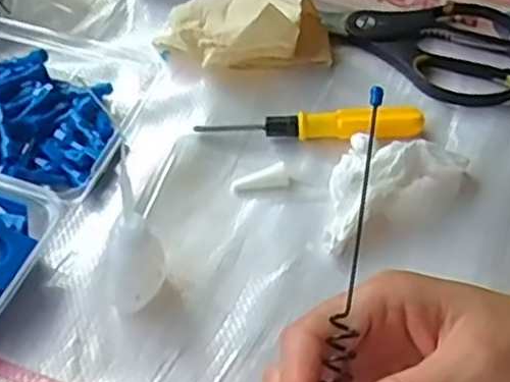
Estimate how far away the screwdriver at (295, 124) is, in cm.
47.8
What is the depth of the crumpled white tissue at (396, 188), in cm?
43.8
